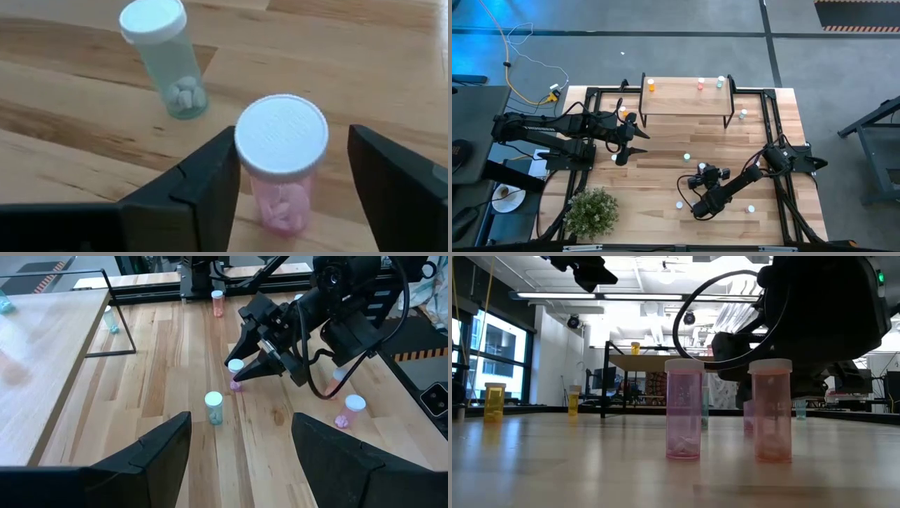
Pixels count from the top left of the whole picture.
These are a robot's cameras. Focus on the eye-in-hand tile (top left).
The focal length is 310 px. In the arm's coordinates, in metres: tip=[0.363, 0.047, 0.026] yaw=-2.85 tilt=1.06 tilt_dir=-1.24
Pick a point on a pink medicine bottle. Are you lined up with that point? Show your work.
Pink medicine bottle: at (280, 198)
Spot straight below the gripper: (300, 136)
Offset right in the picture ~ -0.008 m
Offset up in the picture ~ -0.020 m
Picture right, in the arm's axes = (cos(yaw), sin(yaw)) = (cos(-2.85), sin(-2.85)) = (-0.958, -0.287)
Picture up, in the arm's axes = (-sin(yaw), cos(yaw)) = (0.287, -0.958)
Move = offset right * picture right + offset up * picture up = -0.008 * (-0.958, -0.287) + (-0.020) * (0.287, -0.958) = (0.002, 0.021) m
Target = tip + move = (0.363, 0.047) + (0.002, 0.021) = (0.365, 0.068) m
Length of the move = sqrt(0.002**2 + 0.021**2) = 0.021 m
Lined up (within 0.02 m)? 0.021 >= 0.02, so no
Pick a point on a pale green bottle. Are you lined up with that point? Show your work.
Pale green bottle: at (169, 55)
Spot straight below the gripper: (300, 136)
Offset right in the picture ~ -0.053 m
Offset up in the picture ~ 0.039 m
Picture right, in the arm's axes = (cos(yaw), sin(yaw)) = (cos(-2.85), sin(-2.85)) = (-0.958, -0.287)
Picture up, in the arm's axes = (-sin(yaw), cos(yaw)) = (0.287, -0.958)
Move = offset right * picture right + offset up * picture up = -0.053 * (-0.958, -0.287) + 0.039 * (0.287, -0.958) = (0.062, -0.022) m
Target = tip + move = (0.363, 0.047) + (0.062, -0.022) = (0.425, 0.025) m
Length of the move = sqrt(0.062**2 + (-0.022)**2) = 0.066 m
Lined up (within 0.02 m)? 0.066 >= 0.02, so no
